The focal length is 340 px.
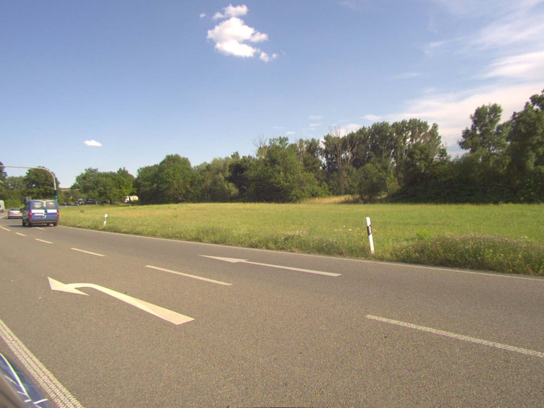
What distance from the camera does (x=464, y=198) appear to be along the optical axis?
3752 centimetres

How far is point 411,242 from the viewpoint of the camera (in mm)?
9392

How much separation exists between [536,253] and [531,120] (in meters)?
37.0

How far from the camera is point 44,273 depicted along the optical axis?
7.92 metres

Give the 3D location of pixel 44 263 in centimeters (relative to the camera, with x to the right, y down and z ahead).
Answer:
(-620, 157, 946)

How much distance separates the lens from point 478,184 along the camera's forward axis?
121ft

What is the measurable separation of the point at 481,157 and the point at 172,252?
150ft

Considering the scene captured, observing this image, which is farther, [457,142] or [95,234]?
[457,142]

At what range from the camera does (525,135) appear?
112 feet

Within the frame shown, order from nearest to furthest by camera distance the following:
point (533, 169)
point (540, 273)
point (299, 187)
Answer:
point (540, 273) < point (533, 169) < point (299, 187)

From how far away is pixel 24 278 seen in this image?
7449mm

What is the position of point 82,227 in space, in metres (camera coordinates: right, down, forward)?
(-13.86, 1.70, 25.31)

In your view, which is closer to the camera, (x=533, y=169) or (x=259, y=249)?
(x=259, y=249)

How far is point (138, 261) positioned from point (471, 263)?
26.7 feet

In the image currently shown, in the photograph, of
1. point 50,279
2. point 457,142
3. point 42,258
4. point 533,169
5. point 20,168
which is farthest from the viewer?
point 457,142

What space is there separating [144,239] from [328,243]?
9.27 meters

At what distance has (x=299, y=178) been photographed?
61685 millimetres

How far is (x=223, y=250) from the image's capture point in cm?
1133

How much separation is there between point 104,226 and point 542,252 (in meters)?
23.2

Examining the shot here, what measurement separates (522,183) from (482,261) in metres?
33.3

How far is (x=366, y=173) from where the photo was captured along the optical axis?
4894 cm

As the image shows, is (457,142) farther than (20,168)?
Yes

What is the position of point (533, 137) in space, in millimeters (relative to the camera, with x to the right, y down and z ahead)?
(25891, -6386, 32729)
